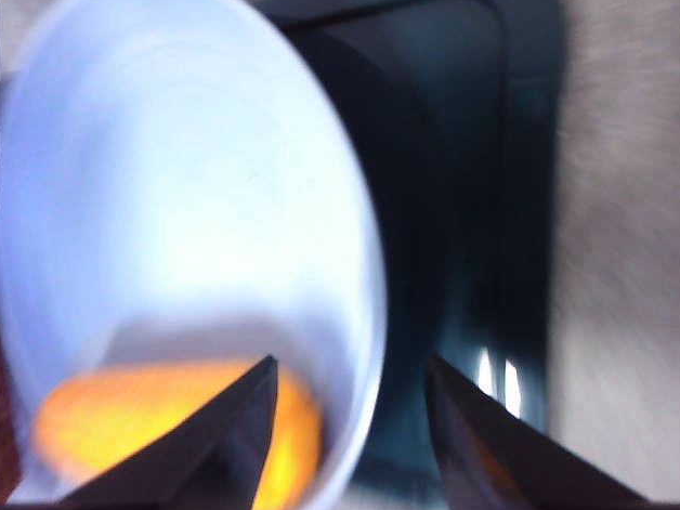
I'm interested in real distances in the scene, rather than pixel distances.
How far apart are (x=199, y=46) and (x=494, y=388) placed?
0.476 ft

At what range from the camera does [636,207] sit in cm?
11.6

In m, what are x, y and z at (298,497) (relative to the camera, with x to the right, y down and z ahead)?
(-0.012, 0.072, 0.146)

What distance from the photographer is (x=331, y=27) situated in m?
0.15

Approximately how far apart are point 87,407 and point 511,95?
173mm

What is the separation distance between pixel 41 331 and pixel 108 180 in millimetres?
78

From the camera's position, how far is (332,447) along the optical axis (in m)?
0.15

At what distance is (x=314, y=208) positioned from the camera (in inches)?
6.19

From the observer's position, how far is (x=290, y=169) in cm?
16.1

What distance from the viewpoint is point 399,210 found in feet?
0.48

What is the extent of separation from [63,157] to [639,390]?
0.753ft

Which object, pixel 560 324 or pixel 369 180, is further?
pixel 369 180

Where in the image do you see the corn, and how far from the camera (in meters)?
[156,416], 0.150 meters

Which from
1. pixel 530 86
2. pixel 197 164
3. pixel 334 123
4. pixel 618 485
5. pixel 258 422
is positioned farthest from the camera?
pixel 197 164

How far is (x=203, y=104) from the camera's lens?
177 millimetres

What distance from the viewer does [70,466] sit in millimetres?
181

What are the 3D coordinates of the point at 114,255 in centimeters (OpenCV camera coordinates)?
(-10.1, 0.0, 22.1)

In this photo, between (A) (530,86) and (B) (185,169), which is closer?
(A) (530,86)
